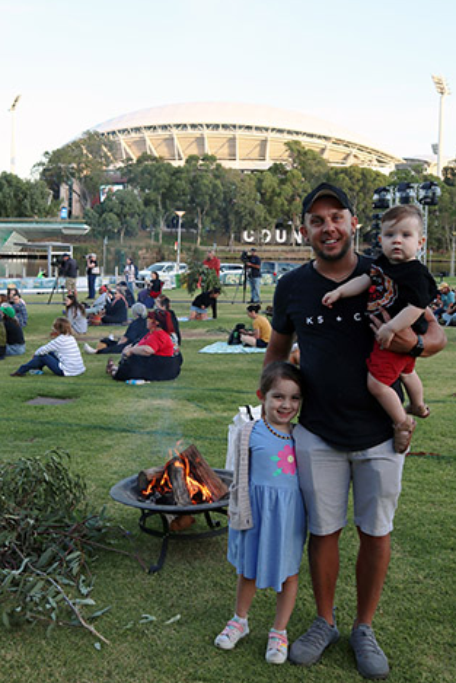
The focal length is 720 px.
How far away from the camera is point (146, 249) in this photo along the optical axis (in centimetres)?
5303

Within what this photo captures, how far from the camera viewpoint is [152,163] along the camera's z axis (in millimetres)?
67625

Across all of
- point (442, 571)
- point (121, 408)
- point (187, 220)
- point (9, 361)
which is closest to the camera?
point (442, 571)

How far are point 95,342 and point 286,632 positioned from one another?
39.1 feet

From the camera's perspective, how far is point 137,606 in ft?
11.5

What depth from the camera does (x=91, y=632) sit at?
10.7ft

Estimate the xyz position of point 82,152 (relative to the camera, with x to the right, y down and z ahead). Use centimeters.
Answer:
(-1540, -1999, 7662)

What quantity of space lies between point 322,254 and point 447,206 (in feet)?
212

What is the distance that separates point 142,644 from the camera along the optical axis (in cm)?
314

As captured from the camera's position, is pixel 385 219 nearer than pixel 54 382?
Yes

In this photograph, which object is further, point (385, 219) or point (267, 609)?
point (267, 609)

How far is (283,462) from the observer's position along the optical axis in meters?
2.93

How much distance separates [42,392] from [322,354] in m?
7.04

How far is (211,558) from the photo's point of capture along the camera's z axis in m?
4.10

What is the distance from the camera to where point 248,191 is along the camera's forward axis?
229ft

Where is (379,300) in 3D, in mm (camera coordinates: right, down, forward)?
(556, -149, 2634)

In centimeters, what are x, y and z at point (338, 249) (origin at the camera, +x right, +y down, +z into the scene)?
(42, -35, 274)

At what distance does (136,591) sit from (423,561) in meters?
1.62

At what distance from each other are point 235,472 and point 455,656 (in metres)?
1.24

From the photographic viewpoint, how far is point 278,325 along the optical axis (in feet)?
9.89

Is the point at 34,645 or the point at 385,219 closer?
the point at 385,219

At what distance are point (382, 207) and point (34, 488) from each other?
1945 centimetres

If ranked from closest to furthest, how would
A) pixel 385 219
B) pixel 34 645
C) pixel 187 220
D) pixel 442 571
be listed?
pixel 385 219 < pixel 34 645 < pixel 442 571 < pixel 187 220
